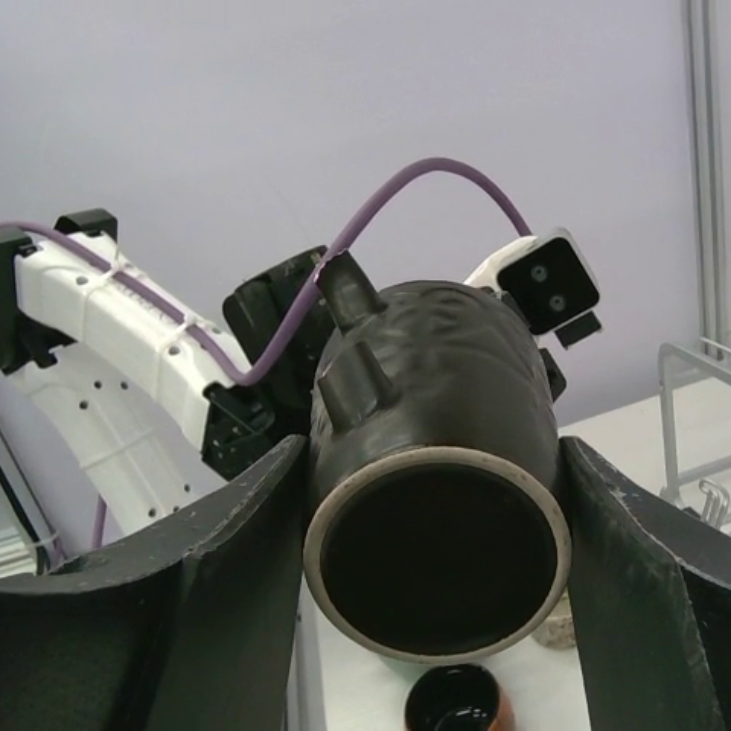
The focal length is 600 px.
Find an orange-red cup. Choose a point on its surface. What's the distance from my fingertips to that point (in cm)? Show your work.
Where the fingertips would meet: pixel (438, 451), depth ≈ 14.9 cm
Orange-red cup: pixel (454, 702), depth ≈ 45.7 cm
Forward = object depth − fingertip depth = 45.7 − 14.9 = 30.8 cm
Right of the fingertips ≈ 0.4 cm
Down from the fingertips ≈ 23.6 cm
Distance = √(forward² + right² + down²) = √(30.8² + 0.4² + 23.6²) = 38.8 cm
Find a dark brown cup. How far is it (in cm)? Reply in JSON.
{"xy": [439, 396], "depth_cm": 11.7}
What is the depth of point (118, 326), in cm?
38.0
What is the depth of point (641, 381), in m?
0.965
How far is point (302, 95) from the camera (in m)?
0.700
